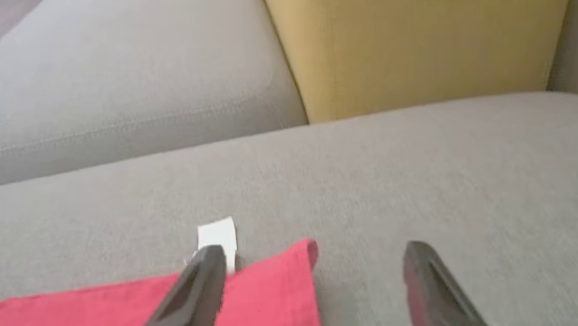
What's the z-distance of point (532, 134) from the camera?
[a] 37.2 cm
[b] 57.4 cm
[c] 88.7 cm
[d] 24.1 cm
[a]
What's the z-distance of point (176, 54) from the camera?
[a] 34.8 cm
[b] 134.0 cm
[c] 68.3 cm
[c]
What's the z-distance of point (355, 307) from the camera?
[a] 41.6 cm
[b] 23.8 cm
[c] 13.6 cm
[b]
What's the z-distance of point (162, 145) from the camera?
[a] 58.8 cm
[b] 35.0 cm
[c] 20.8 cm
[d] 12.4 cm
[a]
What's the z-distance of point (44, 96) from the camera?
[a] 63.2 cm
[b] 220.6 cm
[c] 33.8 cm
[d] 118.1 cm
[a]
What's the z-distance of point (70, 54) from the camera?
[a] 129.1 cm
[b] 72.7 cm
[b]
